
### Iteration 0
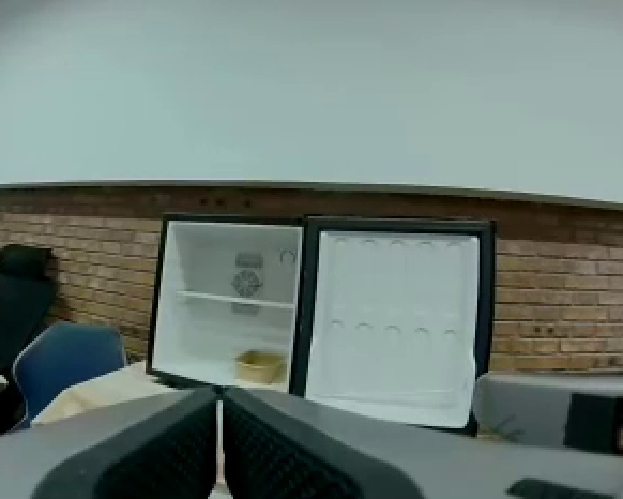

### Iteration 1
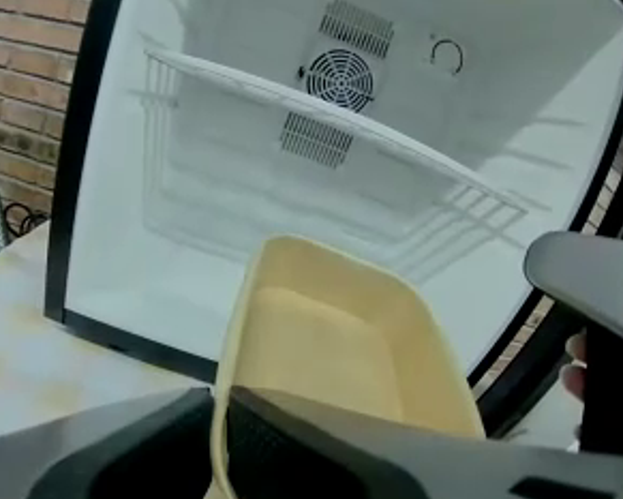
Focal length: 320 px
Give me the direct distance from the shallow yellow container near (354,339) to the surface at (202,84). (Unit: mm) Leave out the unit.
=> 337
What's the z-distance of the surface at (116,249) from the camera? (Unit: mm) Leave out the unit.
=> 279
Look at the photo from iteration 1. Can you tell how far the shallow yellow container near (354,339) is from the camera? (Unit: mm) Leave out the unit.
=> 196
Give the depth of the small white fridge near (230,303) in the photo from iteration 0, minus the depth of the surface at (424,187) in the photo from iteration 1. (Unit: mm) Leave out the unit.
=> 576
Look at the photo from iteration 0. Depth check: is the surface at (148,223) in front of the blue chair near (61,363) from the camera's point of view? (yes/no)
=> No.
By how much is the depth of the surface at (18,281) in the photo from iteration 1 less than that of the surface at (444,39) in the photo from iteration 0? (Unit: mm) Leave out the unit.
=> 918
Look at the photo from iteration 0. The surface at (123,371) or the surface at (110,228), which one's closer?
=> surface at (123,371)
